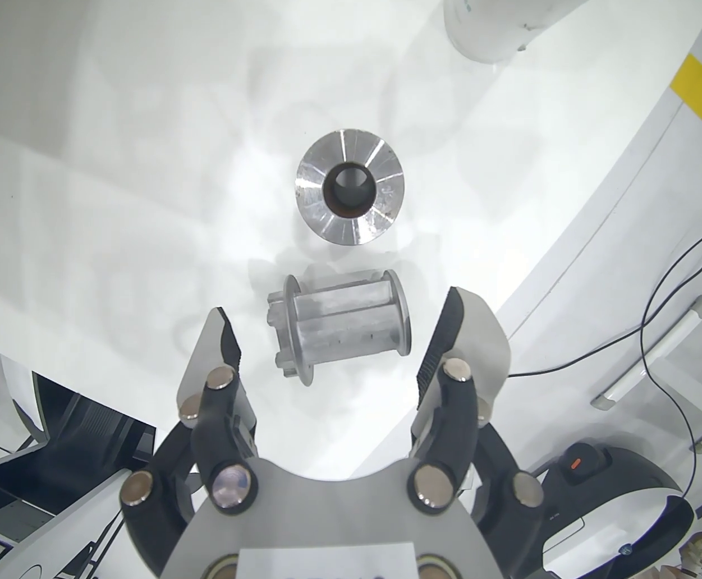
1. depth of the spot at pixel <583, 117>
(Unit: inches)
Approx. 4.7 inches
2. Which is further off, the spot at pixel <279, 265> or the spot at pixel <393, 49>?
The spot at pixel <279, 265>
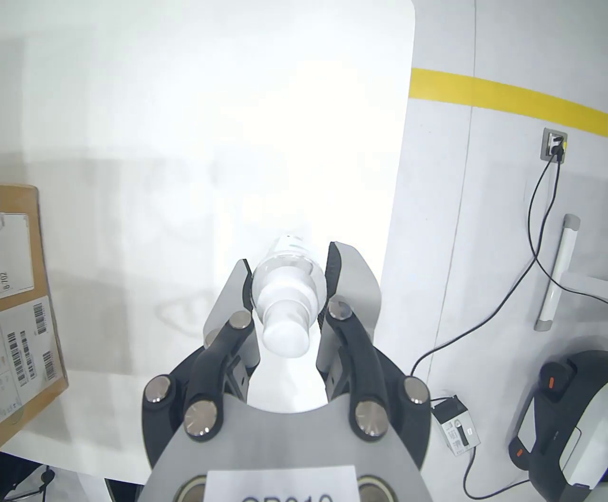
3. depth of the spot at pixel <134, 48>
(Unit: inches)
Approx. 7.2 inches
4. Which is further off, the spot at pixel <461, 189> or the spot at pixel <270, 404>?
The spot at pixel <461, 189>
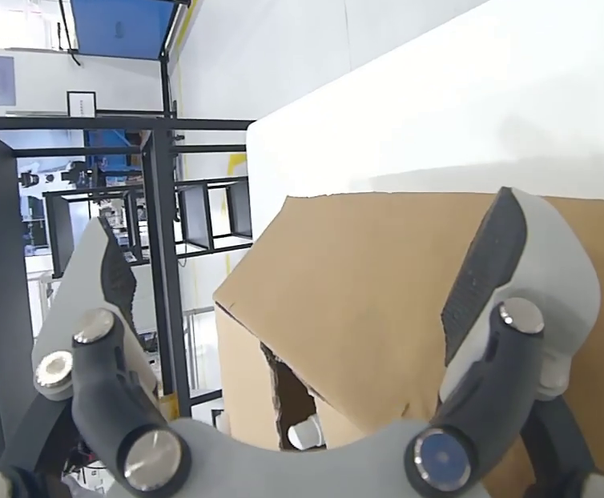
5. depth of the spot at pixel <108, 314>
(Unit: inches)
Approx. 3.3 inches
6. Which is further off, the spot at pixel <432, 188> or the spot at pixel <501, 378>?
The spot at pixel <432, 188>
